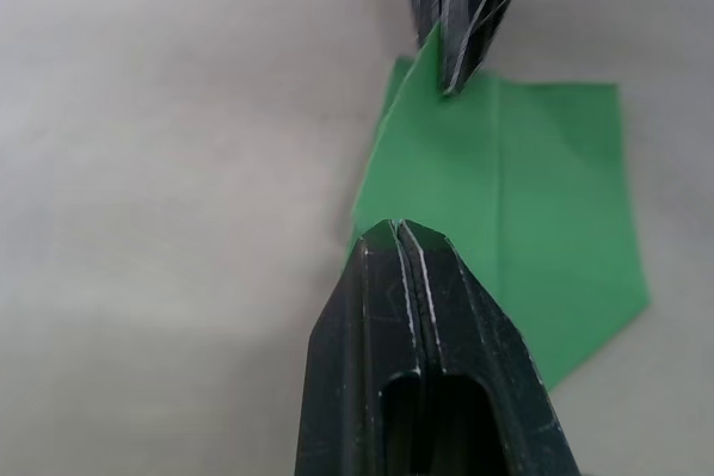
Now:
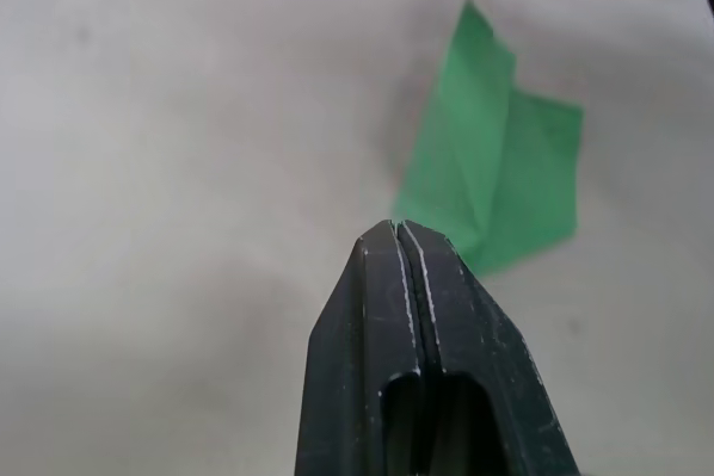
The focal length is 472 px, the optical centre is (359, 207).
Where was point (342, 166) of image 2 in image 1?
[227, 236]
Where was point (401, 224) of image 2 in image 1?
on the gripper
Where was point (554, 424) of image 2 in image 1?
on the gripper
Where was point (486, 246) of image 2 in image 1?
hidden
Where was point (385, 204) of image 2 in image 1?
[304, 291]
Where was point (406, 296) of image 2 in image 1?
on the gripper
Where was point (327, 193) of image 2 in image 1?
[204, 294]
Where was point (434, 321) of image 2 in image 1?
on the gripper
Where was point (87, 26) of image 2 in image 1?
out of view
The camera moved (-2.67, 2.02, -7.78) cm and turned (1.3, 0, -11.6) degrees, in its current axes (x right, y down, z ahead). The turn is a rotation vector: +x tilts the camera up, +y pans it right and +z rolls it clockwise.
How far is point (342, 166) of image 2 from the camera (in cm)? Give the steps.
Same point in image 1: (227, 236)
Lens distortion: small
With the camera's turn undone = (227, 236) rotated by (-1.3, 0, 11.6) degrees = (223, 220)
Parallax in x = 223 − 342 = -119 px
Pixels from centre = 223 − 359 = -136 px
Depth = (focal length × move right − pixels from centre × move ahead) ÷ parallax = (472 × (-2.67) − (-136) × (-7.78)) ÷ (-119) = (-1260.24 − 1058.08) ÷ (-119) = -2318.32 ÷ (-119) = 19.5 cm
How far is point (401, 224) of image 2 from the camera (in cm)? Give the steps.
Same point in image 1: it moves with the camera, so can't triangulate
Depth ≈ 8.5 cm
